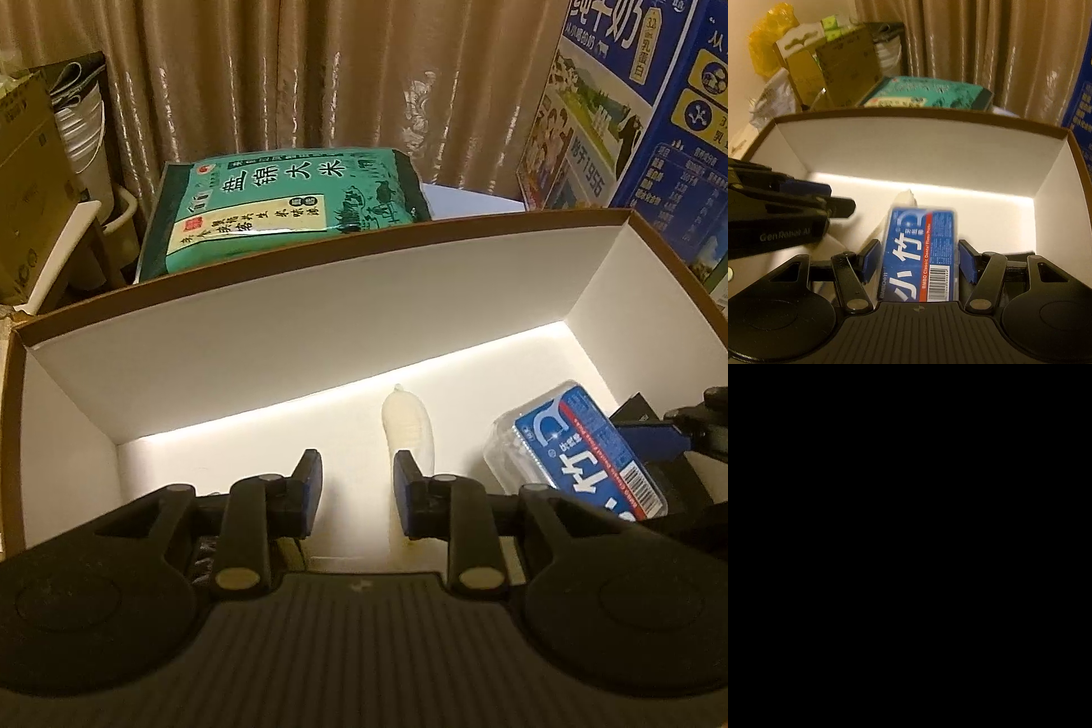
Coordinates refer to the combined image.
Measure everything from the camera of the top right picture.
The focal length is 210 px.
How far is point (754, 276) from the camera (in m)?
0.188
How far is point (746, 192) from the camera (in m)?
0.084
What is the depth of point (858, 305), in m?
0.057
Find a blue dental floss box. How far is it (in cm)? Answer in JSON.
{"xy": [921, 252], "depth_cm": 11.8}
